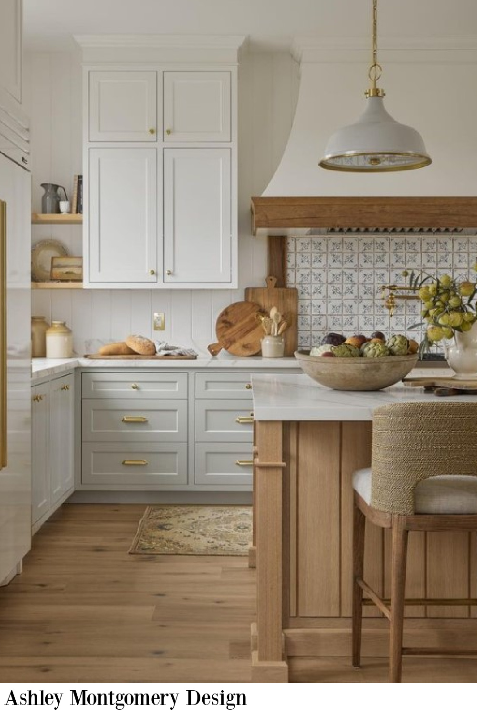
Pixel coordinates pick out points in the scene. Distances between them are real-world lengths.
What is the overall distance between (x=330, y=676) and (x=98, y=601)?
3.39 feet

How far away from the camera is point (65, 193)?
4941mm

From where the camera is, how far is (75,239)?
16.4 ft

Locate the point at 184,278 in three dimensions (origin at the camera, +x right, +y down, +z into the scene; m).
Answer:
(-0.33, -0.48, 4.66)

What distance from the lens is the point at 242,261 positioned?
16.4ft

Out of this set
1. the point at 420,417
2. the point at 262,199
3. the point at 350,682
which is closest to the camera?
the point at 420,417

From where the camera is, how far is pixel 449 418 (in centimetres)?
192

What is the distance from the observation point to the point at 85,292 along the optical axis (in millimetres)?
5023

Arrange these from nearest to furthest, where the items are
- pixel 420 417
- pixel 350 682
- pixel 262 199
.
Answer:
pixel 420 417 < pixel 350 682 < pixel 262 199

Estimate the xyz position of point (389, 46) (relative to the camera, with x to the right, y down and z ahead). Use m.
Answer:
(0.90, -1.85, 4.54)

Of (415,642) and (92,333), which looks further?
(92,333)

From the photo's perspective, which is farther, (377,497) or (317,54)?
(317,54)

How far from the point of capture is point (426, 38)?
4.51 meters

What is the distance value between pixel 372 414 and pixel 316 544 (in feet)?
1.88

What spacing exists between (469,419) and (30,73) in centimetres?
409

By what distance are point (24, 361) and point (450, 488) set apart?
182cm

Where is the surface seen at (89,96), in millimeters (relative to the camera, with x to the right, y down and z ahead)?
(-895, -1572, 4602)

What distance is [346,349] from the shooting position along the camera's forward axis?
97.3 inches

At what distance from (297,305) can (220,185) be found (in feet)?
3.04

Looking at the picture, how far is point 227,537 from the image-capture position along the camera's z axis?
3799 mm

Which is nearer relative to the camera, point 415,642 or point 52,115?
point 415,642

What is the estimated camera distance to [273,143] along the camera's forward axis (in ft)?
16.3

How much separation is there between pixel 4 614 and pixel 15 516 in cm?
38
